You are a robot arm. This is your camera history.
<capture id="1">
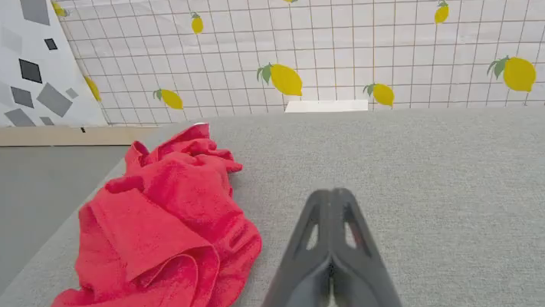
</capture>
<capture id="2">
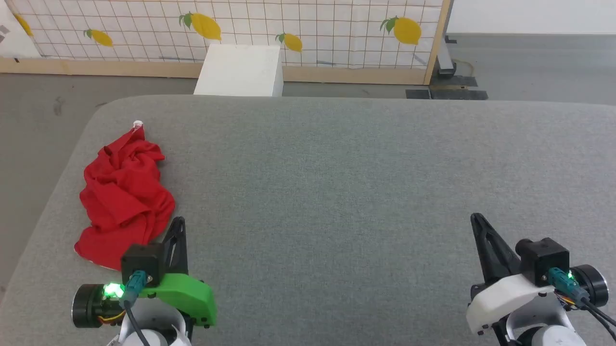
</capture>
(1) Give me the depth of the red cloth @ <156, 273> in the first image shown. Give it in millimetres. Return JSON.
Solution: {"result_mm": 228}
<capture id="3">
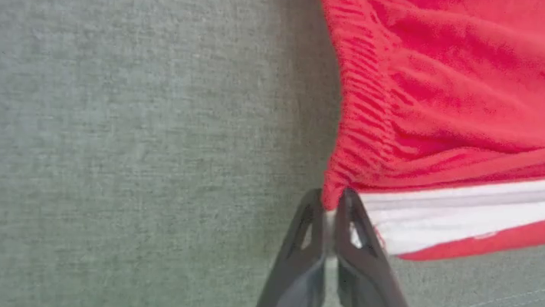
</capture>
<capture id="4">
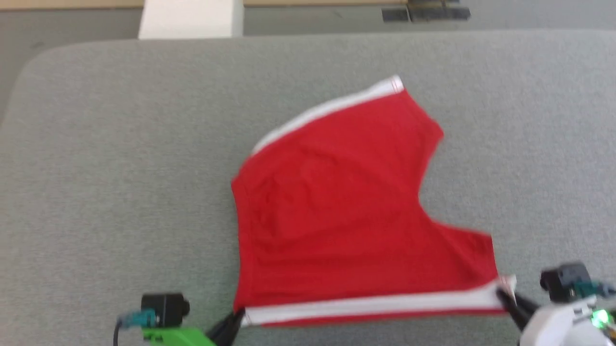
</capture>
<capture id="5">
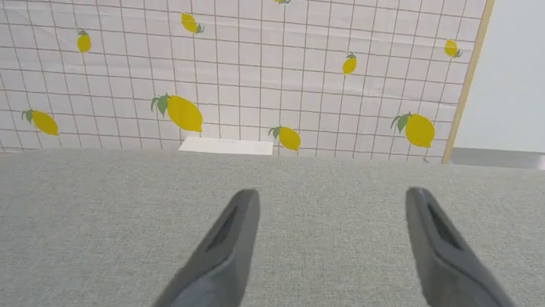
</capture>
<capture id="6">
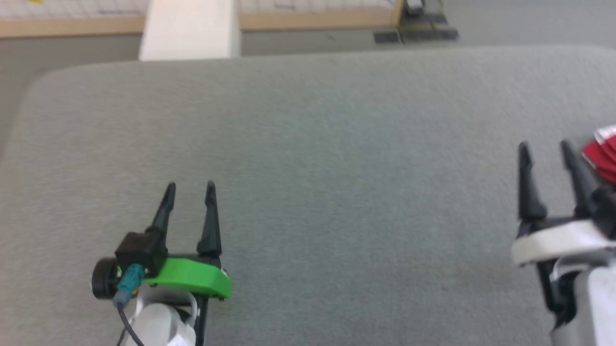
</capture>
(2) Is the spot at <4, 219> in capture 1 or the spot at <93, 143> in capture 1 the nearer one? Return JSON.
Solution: {"result": "spot at <4, 219> in capture 1"}
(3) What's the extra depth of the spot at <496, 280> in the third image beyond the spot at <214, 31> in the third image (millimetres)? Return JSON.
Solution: {"result_mm": 37}
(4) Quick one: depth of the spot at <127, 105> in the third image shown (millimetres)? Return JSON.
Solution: {"result_mm": 114}
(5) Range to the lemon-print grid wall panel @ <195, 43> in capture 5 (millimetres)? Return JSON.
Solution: {"result_mm": 855}
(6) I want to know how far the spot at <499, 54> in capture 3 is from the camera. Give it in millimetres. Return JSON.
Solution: {"result_mm": 160}
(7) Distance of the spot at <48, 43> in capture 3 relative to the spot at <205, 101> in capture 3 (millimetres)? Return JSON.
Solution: {"result_mm": 43}
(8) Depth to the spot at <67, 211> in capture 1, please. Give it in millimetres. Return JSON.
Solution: {"result_mm": 994}
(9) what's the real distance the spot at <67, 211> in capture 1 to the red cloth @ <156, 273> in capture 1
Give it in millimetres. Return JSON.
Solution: {"result_mm": 889}
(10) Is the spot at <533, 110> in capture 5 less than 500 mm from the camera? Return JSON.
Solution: {"result": false}
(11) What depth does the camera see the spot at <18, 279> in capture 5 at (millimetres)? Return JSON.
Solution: {"result_mm": 261}
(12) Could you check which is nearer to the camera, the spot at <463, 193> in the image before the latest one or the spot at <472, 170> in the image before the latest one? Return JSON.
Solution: {"result": "spot at <463, 193> in the image before the latest one"}
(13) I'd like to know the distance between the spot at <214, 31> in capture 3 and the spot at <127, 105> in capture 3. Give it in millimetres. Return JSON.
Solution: {"result_mm": 35}
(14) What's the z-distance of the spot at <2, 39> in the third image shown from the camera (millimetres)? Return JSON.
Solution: {"result_mm": 105}
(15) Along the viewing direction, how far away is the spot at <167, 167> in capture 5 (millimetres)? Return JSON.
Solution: {"result_mm": 401}
